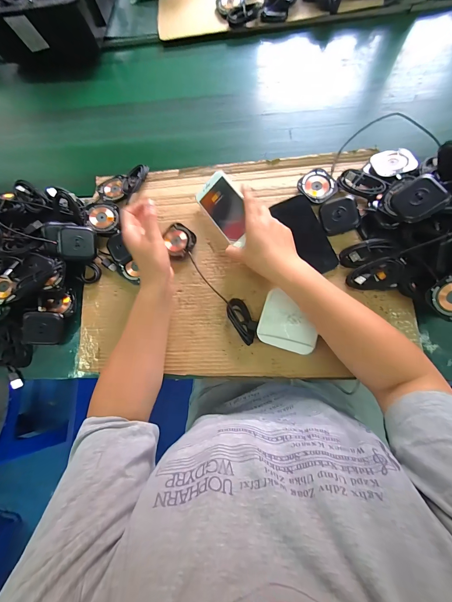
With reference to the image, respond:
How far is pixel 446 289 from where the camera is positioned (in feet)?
1.133

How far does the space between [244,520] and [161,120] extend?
0.708 metres

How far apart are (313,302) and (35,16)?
0.783 metres

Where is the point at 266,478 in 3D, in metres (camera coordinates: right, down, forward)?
(0.040, 0.173, 0.246)

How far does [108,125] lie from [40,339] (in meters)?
0.496

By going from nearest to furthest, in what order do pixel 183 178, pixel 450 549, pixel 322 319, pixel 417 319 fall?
pixel 450 549, pixel 322 319, pixel 417 319, pixel 183 178

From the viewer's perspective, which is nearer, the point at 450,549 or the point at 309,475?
the point at 450,549

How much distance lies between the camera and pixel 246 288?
42.5 centimetres

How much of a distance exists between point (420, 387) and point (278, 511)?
0.718ft

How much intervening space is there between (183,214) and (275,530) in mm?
448

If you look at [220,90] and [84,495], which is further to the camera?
[220,90]

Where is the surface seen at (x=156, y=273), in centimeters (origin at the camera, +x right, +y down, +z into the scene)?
(-9.7, -4.0, 35.4)

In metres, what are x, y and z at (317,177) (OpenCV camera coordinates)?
(0.164, -0.222, 0.435)

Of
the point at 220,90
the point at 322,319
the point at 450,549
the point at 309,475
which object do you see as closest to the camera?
the point at 450,549

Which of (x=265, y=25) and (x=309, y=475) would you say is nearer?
(x=309, y=475)

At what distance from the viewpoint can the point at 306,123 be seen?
0.488 meters

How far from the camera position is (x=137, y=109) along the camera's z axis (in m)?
0.559

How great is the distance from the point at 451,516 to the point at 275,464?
14.5 centimetres

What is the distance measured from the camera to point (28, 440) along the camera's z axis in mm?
1274

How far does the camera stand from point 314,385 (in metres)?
0.520

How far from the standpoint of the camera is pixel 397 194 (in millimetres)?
353

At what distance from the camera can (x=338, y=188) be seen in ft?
1.400

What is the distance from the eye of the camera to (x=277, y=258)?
13.57 inches
